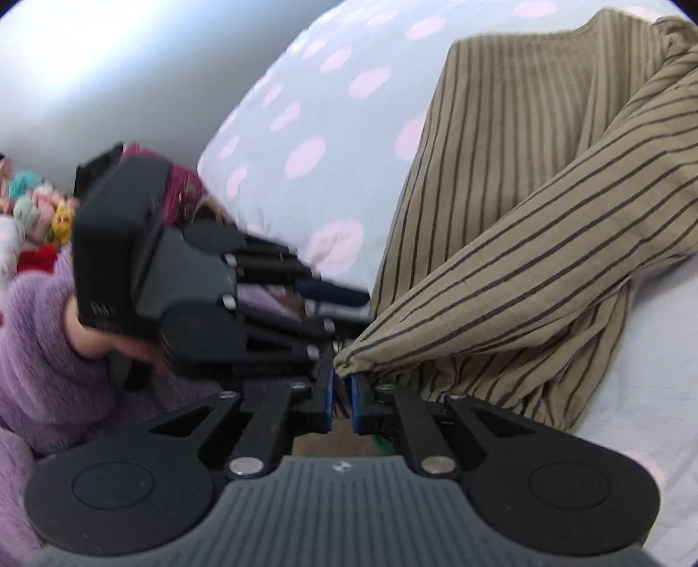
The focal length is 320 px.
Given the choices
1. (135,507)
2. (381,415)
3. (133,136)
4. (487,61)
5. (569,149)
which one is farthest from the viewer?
(133,136)

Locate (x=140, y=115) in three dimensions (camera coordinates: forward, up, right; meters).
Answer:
(1.259, 0.904, -1.037)

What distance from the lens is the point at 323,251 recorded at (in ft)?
1.13

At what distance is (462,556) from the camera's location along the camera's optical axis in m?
0.03

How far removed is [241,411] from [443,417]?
0.06m

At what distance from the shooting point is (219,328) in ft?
0.48

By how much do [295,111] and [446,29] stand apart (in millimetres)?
308

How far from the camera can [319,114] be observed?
475 millimetres

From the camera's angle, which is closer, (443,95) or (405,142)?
(443,95)

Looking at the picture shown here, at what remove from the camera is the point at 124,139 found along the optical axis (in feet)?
4.20

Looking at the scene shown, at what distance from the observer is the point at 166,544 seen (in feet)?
0.11

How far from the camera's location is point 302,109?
1.710 ft

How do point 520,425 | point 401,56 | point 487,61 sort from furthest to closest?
point 401,56 → point 487,61 → point 520,425

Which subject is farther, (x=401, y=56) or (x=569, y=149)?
(x=401, y=56)

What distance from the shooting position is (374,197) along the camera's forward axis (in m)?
0.33

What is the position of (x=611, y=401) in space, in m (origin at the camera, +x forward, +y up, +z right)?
(0.145, -0.068, 0.168)

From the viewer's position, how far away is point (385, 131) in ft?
1.18

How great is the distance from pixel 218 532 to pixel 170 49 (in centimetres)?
185.3

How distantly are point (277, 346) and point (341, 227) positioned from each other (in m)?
0.21

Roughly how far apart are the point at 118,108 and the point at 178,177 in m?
0.68

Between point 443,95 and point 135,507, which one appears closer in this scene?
point 135,507

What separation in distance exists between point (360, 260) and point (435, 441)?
0.26m

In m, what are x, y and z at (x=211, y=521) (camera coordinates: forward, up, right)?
(0.039, -0.036, -0.020)
